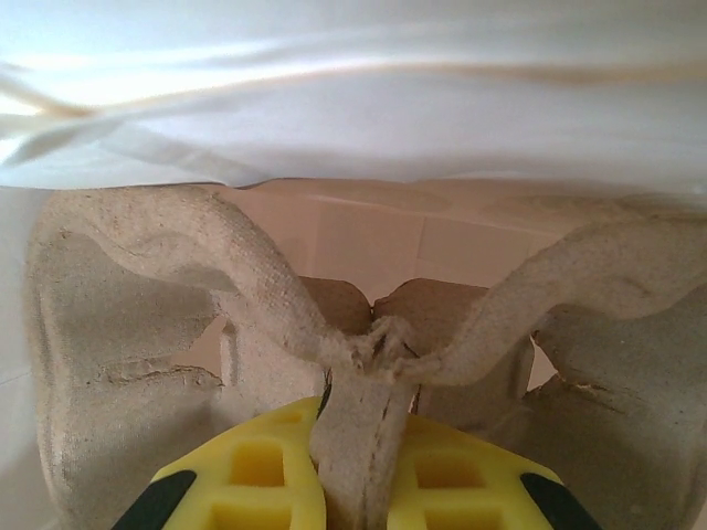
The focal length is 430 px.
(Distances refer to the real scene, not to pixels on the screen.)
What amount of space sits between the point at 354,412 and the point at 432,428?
2.2 centimetres

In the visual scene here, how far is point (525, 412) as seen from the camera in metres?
0.114

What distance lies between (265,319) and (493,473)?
0.041 metres

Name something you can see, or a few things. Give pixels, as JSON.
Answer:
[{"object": "grey pulp cup carrier", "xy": [166, 290]}]

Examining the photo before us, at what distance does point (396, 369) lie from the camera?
6.3 cm

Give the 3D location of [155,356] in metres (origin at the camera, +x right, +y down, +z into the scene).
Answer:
(-0.057, 0.026, 0.120)

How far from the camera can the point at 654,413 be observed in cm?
9.9

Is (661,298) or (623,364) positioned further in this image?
(623,364)

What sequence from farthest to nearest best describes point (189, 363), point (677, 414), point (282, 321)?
point (189, 363), point (677, 414), point (282, 321)

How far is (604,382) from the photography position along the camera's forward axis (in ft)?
0.342

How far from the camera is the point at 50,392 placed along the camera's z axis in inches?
4.17

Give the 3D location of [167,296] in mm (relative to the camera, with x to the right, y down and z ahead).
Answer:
(-51, 9, 115)

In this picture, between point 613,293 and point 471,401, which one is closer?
point 613,293

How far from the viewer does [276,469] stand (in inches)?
2.65

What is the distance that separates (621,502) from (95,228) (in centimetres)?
13.3

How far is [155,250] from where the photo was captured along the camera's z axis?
0.080 meters

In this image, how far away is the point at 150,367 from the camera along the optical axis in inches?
4.75

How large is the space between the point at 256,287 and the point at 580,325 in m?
0.078
